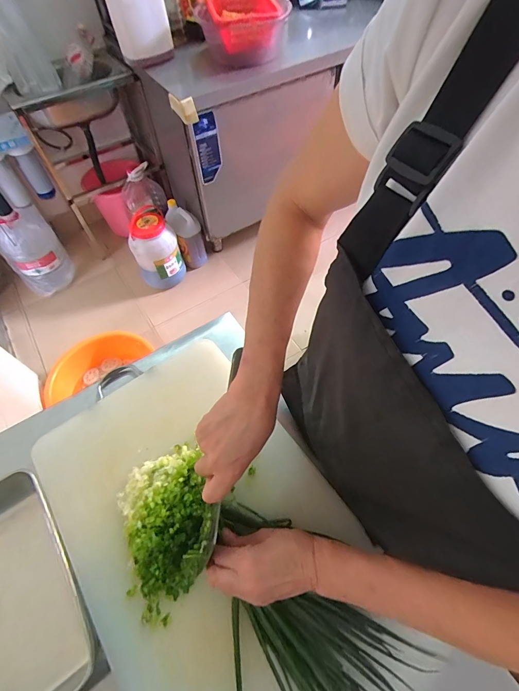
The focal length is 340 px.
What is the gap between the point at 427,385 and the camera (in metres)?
0.159

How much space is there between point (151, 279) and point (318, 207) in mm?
1409

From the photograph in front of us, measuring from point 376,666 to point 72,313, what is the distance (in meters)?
1.673

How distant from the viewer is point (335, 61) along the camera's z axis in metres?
1.295

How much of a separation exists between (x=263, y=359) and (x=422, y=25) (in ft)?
0.867

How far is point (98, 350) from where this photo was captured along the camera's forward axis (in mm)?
1410

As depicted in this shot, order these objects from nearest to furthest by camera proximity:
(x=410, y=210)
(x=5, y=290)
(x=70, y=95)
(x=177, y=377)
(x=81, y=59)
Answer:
(x=410, y=210) → (x=177, y=377) → (x=70, y=95) → (x=81, y=59) → (x=5, y=290)

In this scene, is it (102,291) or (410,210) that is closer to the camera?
(410,210)

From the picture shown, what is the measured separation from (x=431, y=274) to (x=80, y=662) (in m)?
0.528

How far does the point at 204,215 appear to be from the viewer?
150.5 centimetres

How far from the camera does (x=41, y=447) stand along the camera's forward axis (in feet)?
1.576

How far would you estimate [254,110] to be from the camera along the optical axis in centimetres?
128.7

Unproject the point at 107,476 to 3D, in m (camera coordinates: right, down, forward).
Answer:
(-0.215, 0.186, 0.478)

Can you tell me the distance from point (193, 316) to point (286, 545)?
1369 mm

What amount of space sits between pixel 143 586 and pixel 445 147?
1.622ft

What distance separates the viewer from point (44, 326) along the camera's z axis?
1482 mm

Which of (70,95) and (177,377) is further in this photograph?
(70,95)

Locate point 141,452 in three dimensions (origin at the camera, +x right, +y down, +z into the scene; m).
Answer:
(-0.174, 0.158, 0.496)

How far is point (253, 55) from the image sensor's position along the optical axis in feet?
3.839

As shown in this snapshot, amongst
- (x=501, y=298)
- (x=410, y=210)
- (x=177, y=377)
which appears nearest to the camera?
(x=501, y=298)

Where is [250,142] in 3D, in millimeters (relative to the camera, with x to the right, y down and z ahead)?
(-37, -836, 1386)

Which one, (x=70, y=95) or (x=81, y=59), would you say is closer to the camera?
(x=70, y=95)

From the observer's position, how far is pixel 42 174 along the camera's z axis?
158.6 cm
